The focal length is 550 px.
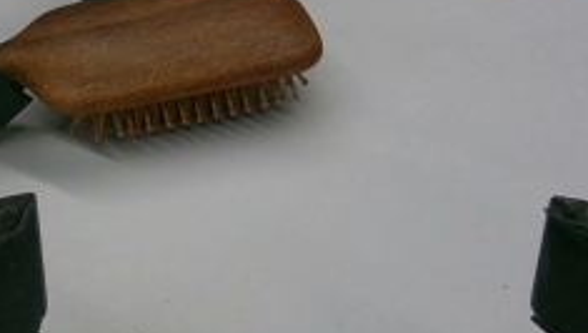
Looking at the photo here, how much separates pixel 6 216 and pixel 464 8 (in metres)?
0.342

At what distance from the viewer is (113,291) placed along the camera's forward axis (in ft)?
0.602

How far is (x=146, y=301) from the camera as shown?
18.2cm

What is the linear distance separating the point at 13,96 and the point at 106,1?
6.8 cm

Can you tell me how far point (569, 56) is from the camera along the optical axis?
321 millimetres

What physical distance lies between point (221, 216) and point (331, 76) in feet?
0.382

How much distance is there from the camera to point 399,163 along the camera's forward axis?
0.800ft

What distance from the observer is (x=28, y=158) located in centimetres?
23.1

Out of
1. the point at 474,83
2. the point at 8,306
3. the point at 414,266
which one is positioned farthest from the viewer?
the point at 474,83

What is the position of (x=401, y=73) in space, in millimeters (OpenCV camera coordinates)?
(56, -49, 299)

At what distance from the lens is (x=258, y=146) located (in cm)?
24.8

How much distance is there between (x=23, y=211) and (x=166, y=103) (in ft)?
0.511

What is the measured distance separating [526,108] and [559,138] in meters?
0.024

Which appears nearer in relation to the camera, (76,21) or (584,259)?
(584,259)

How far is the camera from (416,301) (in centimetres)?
19.0

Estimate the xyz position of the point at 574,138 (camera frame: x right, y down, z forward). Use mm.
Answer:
(128, -12, 264)

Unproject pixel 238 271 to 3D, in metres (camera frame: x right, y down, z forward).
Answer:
(-0.020, 0.038, 0.194)

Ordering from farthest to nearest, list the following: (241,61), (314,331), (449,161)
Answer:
(449,161), (241,61), (314,331)

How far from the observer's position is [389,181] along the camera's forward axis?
0.772 feet

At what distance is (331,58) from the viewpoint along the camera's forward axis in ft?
1.011

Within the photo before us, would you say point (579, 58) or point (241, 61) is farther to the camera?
point (579, 58)

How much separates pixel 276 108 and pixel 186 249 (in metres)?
0.097
